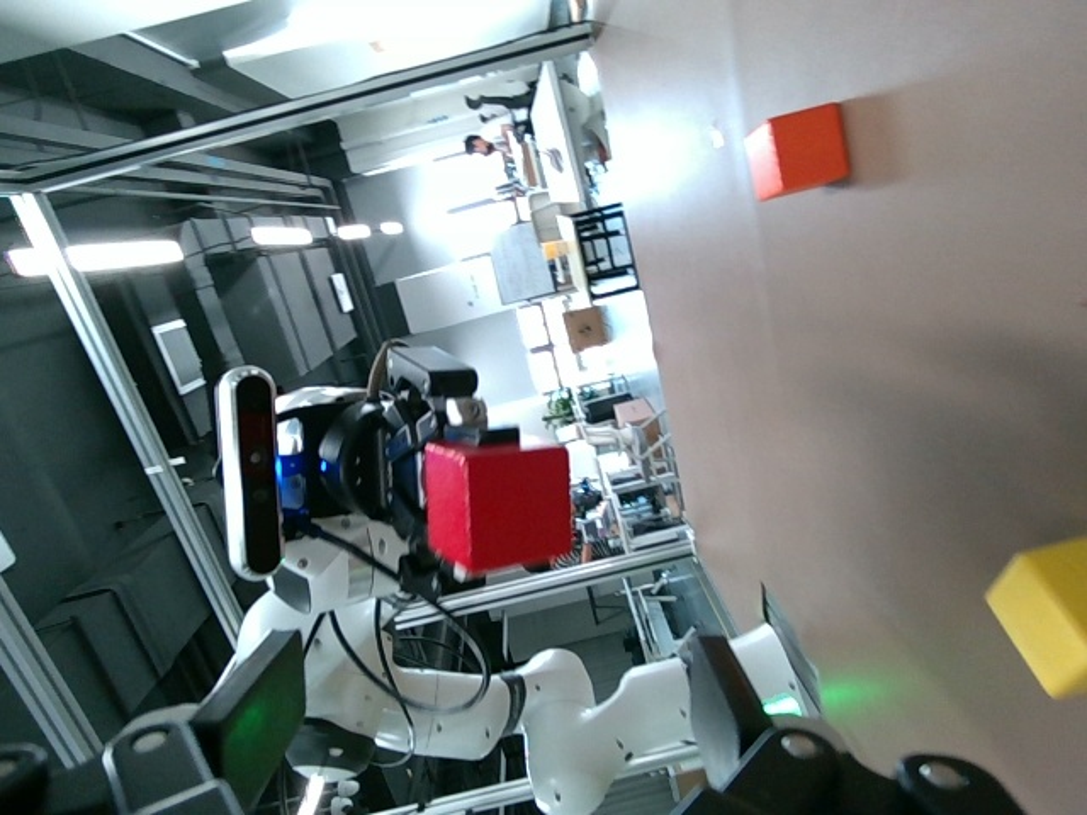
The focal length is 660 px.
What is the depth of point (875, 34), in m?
0.380
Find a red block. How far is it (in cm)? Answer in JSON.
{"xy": [495, 505], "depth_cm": 25.1}
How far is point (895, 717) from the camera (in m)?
0.587
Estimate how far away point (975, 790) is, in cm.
9.3
